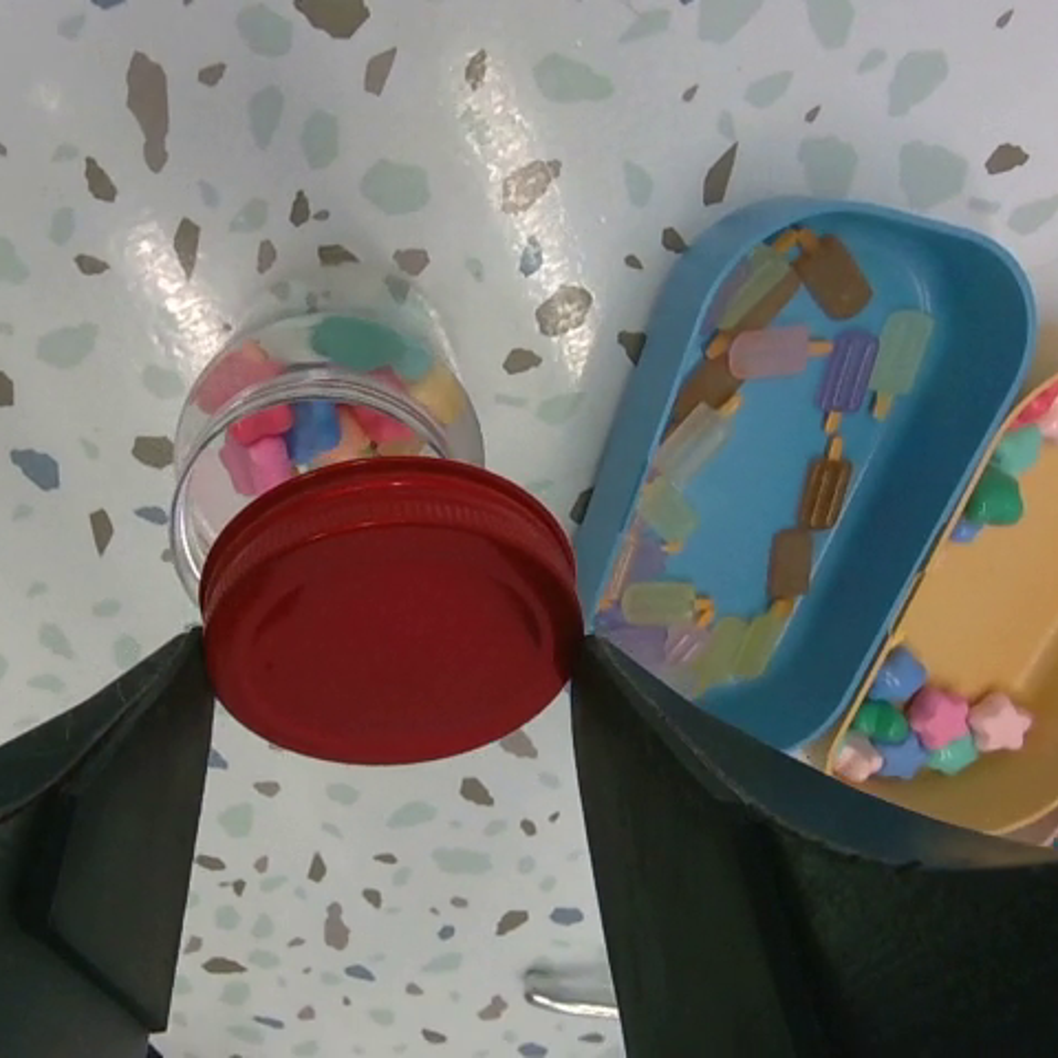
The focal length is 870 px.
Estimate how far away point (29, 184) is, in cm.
26.0
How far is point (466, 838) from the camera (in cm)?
38.2
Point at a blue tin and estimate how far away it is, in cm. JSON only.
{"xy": [803, 441], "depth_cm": 29.8}
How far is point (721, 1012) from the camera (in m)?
0.08
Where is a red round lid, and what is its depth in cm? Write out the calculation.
Location: (389, 611)
Edges: (204, 628), (574, 592)
Size in pixels = sqrt((574 - 204)^2 + (628 - 592)^2) = 372 px
Physical size ≈ 5.8 cm
Depth = focal length * physical size / size in pixels = 870 * 5.8 / 372 = 13.6 cm
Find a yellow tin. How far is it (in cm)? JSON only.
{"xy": [1001, 640], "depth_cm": 33.6}
